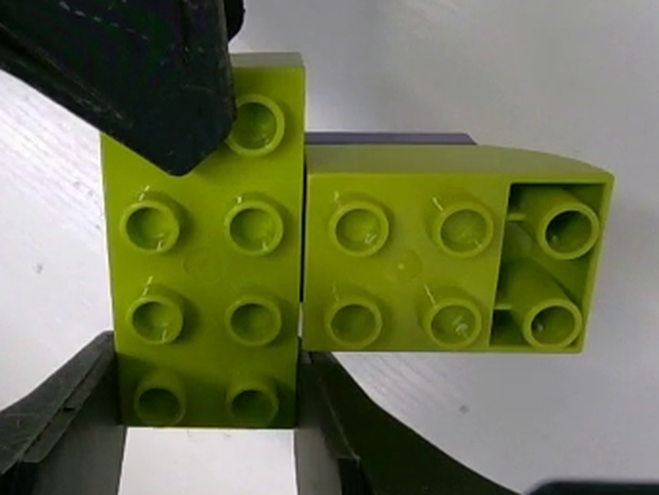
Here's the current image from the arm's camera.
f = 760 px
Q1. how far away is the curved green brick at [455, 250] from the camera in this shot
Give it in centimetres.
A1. 12.0 centimetres.

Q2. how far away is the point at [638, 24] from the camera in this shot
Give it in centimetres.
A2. 20.6 centimetres.

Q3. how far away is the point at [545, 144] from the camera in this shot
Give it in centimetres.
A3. 21.8 centimetres.

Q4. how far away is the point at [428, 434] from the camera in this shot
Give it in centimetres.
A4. 24.8 centimetres.

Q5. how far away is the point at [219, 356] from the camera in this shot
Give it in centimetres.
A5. 12.6 centimetres.

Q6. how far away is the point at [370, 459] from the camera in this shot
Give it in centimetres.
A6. 8.6 centimetres.

